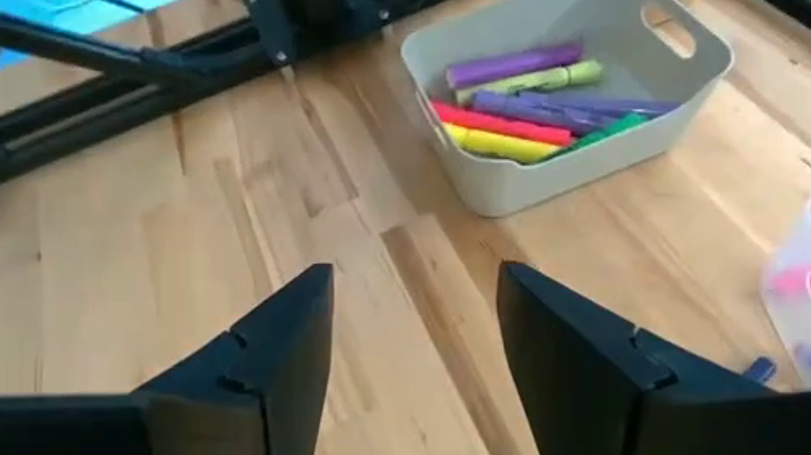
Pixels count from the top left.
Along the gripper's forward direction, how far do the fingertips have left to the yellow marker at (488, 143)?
29.3 centimeters

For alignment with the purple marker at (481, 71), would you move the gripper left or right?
Right

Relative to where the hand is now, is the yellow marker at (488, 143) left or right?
Right

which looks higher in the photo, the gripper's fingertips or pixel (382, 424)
The gripper's fingertips

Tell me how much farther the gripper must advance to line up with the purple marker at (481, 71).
34.2 centimeters

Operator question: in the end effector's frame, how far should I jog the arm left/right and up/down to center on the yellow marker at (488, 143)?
Right 8.0 centimeters; down 5.0 centimeters

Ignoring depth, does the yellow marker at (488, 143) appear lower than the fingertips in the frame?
No

